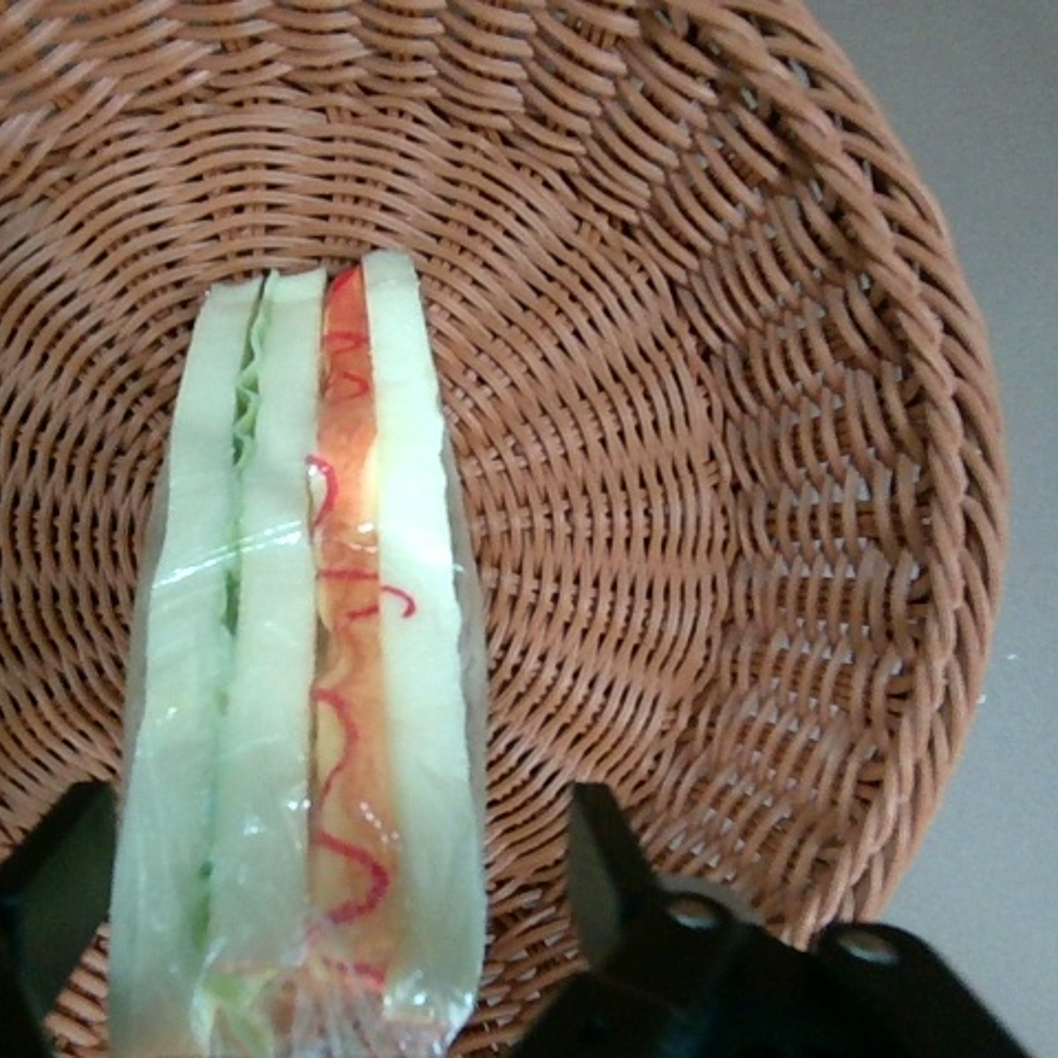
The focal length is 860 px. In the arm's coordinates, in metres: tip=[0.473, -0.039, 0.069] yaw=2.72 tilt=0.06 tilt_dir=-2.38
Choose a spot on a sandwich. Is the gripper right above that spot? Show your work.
Sandwich: at (300, 750)
Spot straight below the gripper: (348, 814)
Offset right in the image ≈ -0.005 m
Offset up in the image ≈ 0.028 m
Image right, in the arm's axes = (cos(yaw), sin(yaw)) = (cos(2.72), sin(2.72)) = (-0.912, 0.409)
Image up, in the arm's axes = (-sin(yaw), cos(yaw)) = (-0.409, -0.912)
Move = offset right × image right + offset up × image up = -0.005 × (-0.912, 0.409) + 0.028 × (-0.409, -0.912) = (-0.007, -0.028) m
New position = tip + move = (0.473, -0.039) + (-0.007, -0.028) = (0.466, -0.067) m
Distance to move = √((-0.007)² + (-0.028)²) = 0.029 m
Lined up (within 0.02 m)? 0.029 ≥ 0.02, so no
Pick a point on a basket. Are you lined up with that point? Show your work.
Basket: at (737, 510)
Spot straight below the gripper: (348, 814)
Offset right in the image ≈ 0.095 m
Offset up in the image ≈ 0.054 m
Image right, in the arm's axes = (cos(yaw), sin(yaw)) = (cos(2.72), sin(2.72)) = (-0.912, 0.409)
Image up, in the arm's axes = (-sin(yaw), cos(yaw)) = (-0.409, -0.912)
Move = offset right × image right + offset up × image up = 0.095 × (-0.912, 0.409) + 0.054 × (-0.409, -0.912) = (-0.109, -0.010) m
New position = tip + move = (0.473, -0.039) + (-0.109, -0.010) = (0.364, -0.049) m
Distance to move = √((-0.109)² + (-0.010)²) = 0.109 m
Lined up (within 0.02 m)? 0.109 ≥ 0.02, so no
